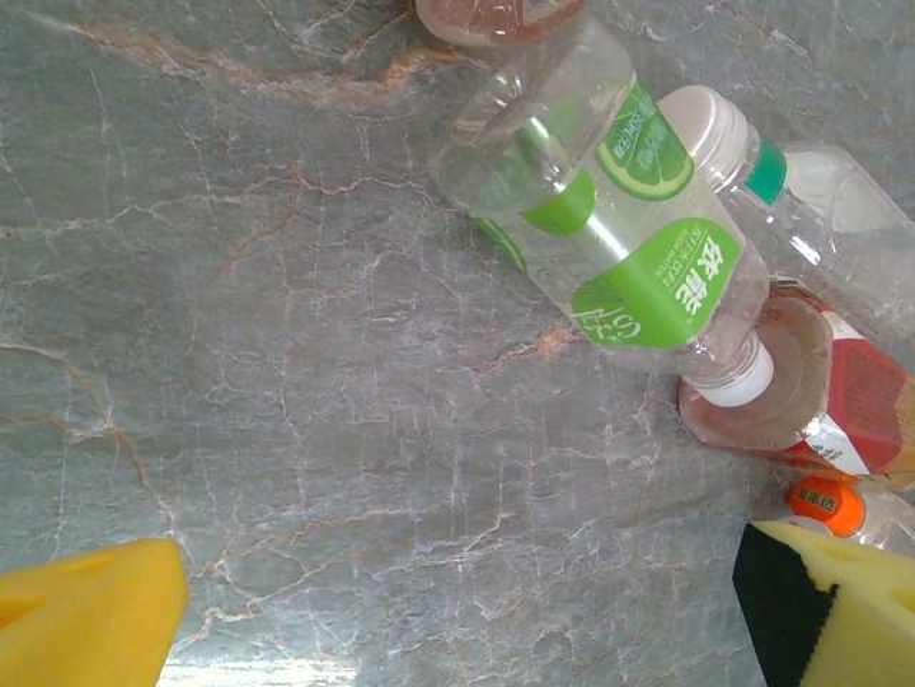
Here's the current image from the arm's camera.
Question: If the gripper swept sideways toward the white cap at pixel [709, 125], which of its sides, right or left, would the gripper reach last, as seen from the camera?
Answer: Right.

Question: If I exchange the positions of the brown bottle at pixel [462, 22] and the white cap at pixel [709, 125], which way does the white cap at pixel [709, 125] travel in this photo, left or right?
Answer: Left.

